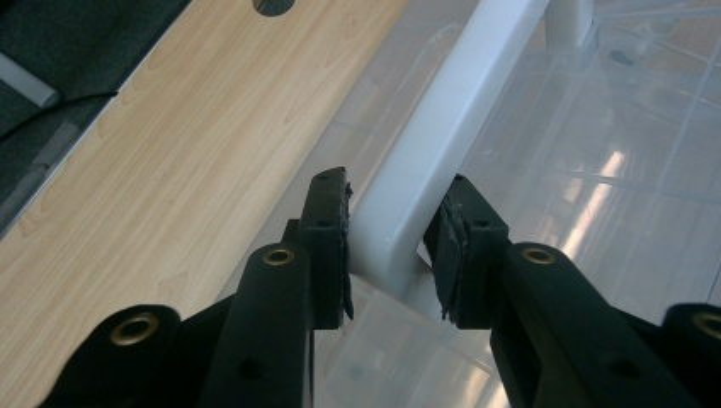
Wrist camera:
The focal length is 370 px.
In this picture, how far from the camera is the point at [458, 300]? [mm] Just the number.
85
From where this photo was taken, how far away is the point at [374, 17]? [mm] Just the number.
397
Which is at less depth: the point at [347, 148] or the point at [38, 58]?
point at [347, 148]
The point at [211, 24] is how far from the camera? [mm] Just the number.
409
Can you tell how far the point at [701, 175] is from the camera? [mm] Just the number.
328
Determine the distance from the point at [211, 24] to the point at [38, 58]. [mm] Just the number.
1220
